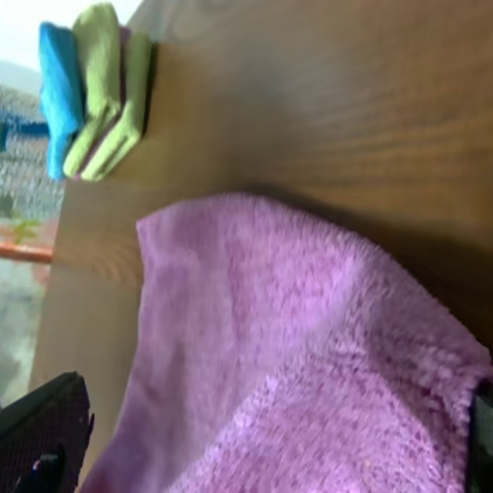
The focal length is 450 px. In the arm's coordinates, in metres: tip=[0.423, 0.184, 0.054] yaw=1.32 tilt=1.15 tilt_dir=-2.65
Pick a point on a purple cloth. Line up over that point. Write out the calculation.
Purple cloth: pixel (378, 375)
Where the gripper would land: (375, 405)
Gap right in the image ≈ 0.002 m
Gap up in the image ≈ 0.007 m
Image right, in the arm's axes = (cos(yaw), sin(yaw)) = (cos(1.32), sin(1.32)) = (0.248, 0.969)
Image up, in the arm's axes = (-sin(yaw), cos(yaw)) = (-0.969, 0.248)
Move = gap right × image right + gap up × image up = 0.002 × (0.248, 0.969) + 0.007 × (-0.969, 0.248) = (-0.006, 0.004) m
Target = tip + move = (0.423, 0.184) + (-0.006, 0.004) = (0.417, 0.188) m
Length of the move = √((-0.006)² + 0.004²) = 0.007 m
Lined up already (within 0.02 m)? 0.007 < 0.02, so yes
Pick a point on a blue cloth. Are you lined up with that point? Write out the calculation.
Blue cloth: pixel (62, 103)
Where the gripper would land: (375, 405)
Gap right in the image ≈ -0.347 m
Gap up in the image ≈ 0.274 m
Image right, in the arm's axes = (cos(yaw), sin(yaw)) = (cos(1.32), sin(1.32)) = (0.248, 0.969)
Image up, in the arm's axes = (-sin(yaw), cos(yaw)) = (-0.969, 0.248)
Move = gap right × image right + gap up × image up = -0.347 × (0.248, 0.969) + 0.274 × (-0.969, 0.248) = (-0.352, -0.268) m
Target = tip + move = (0.423, 0.184) + (-0.352, -0.268) = (0.071, -0.084) m
Length of the move = √((-0.352)² + (-0.268)²) = 0.442 m
Lined up (within 0.02 m)? 0.442 ≥ 0.02, so no
